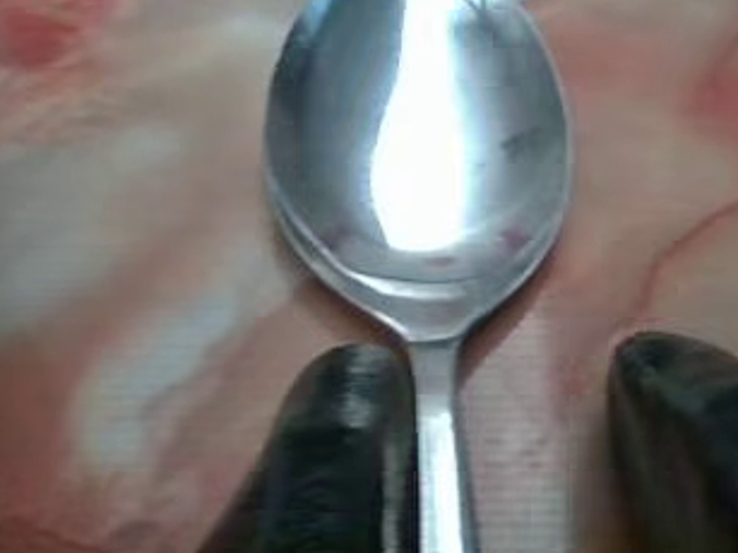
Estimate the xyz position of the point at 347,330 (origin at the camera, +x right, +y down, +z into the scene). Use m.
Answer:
(-0.003, 0.007, 0.121)

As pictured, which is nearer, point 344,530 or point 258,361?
point 344,530

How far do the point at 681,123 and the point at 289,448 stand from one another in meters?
0.09

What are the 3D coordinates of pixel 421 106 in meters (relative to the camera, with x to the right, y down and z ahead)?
(0.007, -0.023, 0.130)

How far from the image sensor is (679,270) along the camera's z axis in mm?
129

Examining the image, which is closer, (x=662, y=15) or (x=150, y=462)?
(x=150, y=462)

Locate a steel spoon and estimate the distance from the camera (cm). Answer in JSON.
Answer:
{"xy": [421, 183], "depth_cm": 12.6}

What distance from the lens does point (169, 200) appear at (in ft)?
0.44

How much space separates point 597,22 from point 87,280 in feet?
0.31

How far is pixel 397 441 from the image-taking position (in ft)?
0.27

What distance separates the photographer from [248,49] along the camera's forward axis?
0.16m

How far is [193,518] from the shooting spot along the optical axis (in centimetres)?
10.3

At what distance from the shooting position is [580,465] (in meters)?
0.11

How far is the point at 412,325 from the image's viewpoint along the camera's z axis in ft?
0.38

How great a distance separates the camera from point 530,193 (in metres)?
0.13

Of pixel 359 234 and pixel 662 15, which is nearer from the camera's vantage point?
pixel 359 234

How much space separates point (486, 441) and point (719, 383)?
0.03 meters
